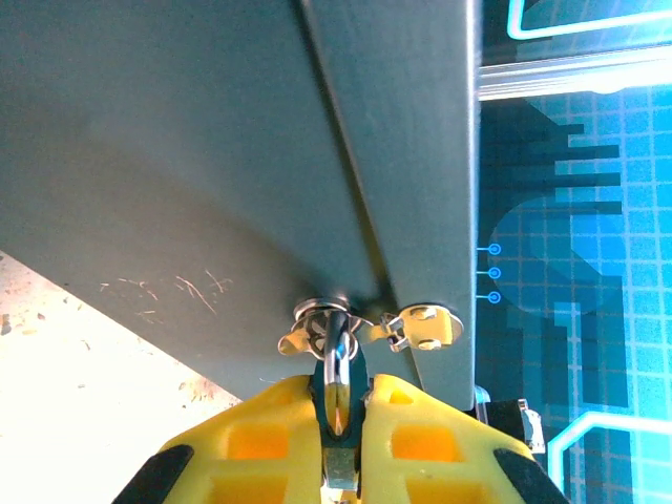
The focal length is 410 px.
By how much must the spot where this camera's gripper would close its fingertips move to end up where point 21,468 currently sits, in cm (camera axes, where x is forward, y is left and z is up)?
(0.3, 7.6, -1.7)

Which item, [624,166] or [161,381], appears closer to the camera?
[161,381]

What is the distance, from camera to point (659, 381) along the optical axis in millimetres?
526

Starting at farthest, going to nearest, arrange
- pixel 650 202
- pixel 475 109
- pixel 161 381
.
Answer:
pixel 650 202 → pixel 161 381 → pixel 475 109

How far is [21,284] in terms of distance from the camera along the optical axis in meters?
0.095

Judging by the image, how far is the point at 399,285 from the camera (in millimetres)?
75

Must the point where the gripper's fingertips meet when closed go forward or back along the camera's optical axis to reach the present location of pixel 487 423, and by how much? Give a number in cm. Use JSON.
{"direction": "forward", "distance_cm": 10.5}

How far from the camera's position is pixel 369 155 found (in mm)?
52

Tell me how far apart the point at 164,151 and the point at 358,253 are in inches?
1.33

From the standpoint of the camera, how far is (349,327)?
79mm

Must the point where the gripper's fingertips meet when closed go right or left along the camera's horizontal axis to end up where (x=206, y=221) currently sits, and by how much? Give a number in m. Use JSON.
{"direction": "left", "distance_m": 0.023}

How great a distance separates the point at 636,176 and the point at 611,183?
0.033 meters

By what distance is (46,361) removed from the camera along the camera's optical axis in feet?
0.331

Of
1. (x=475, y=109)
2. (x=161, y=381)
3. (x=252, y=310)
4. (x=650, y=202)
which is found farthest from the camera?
(x=650, y=202)

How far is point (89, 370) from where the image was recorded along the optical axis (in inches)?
4.42

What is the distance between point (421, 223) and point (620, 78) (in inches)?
28.62

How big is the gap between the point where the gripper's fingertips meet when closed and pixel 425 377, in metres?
0.039

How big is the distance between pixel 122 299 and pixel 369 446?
7.0 centimetres

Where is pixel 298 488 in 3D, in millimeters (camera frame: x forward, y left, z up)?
(53, 5, -31)

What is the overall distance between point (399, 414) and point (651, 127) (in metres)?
0.718

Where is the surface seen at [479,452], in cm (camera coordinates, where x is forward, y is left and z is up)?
(6.1, -2.1, -3.0)

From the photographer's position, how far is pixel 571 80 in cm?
62.7

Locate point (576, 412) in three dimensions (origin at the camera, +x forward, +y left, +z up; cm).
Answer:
(55.0, -32.8, -21.9)

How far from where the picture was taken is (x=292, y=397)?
0.080m

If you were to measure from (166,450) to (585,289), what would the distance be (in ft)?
2.108

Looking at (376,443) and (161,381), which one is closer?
(376,443)

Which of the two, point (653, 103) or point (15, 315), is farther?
point (653, 103)
